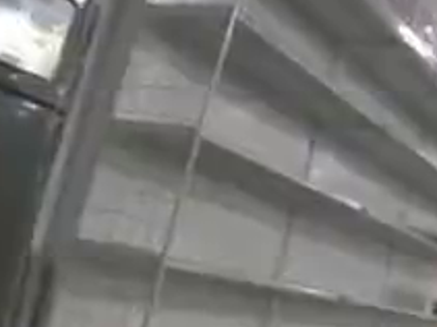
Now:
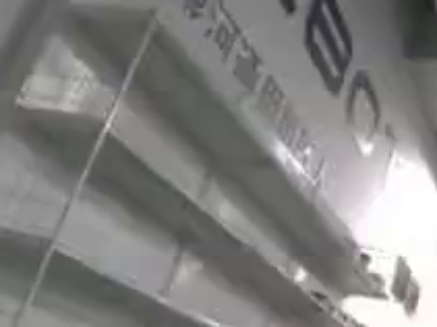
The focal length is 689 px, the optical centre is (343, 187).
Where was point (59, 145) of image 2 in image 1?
[192, 40]
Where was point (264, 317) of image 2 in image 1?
[401, 199]
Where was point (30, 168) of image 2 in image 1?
[168, 65]
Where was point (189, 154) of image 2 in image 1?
[314, 39]
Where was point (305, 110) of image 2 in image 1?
out of view
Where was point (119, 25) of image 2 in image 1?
out of view
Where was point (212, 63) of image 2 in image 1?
out of view
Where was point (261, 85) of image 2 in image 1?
out of view
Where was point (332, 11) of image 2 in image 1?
out of view
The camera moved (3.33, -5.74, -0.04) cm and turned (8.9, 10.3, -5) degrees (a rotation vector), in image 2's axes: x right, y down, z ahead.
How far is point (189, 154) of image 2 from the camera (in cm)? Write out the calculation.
Match in image 1: (314, 39)
Lens distortion: small
Corrected for the turn = (314, 39) rotated by (-8.9, -10.3, 5) degrees = (198, 139)
Parallax in y = 139 − 154 = -15 px
Pixels from centre = 139 − 187 = -48 px
Depth = (focal length × move down − pixels from centre × move ahead) / parallax = (689 × (-5.74) − (-48) × (-0.04)) / (-15) = (-3954.86 − 1.92) / (-15) = -3956.78 / (-15) = 263.8 cm
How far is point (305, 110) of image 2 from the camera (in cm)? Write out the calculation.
Match in image 1: out of view, so can't triangulate
Depth by eye ≈ 375.5 cm
